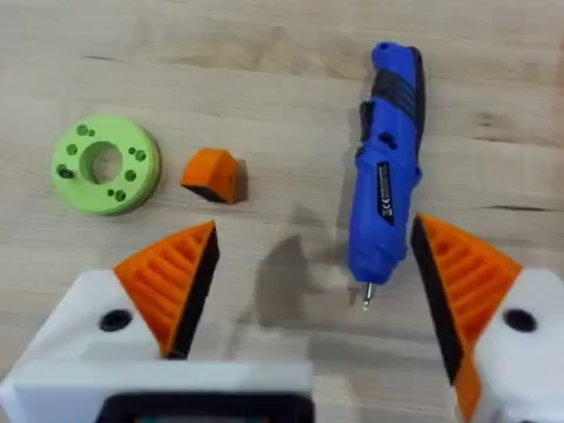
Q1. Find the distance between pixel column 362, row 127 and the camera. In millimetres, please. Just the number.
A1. 365

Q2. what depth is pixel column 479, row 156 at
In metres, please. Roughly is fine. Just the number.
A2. 0.38

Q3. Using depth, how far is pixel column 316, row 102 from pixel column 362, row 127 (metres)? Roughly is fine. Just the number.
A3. 0.06

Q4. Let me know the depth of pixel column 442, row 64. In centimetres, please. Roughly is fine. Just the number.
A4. 39

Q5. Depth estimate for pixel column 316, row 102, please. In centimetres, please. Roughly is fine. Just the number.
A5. 39

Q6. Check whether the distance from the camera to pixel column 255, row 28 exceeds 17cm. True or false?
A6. true

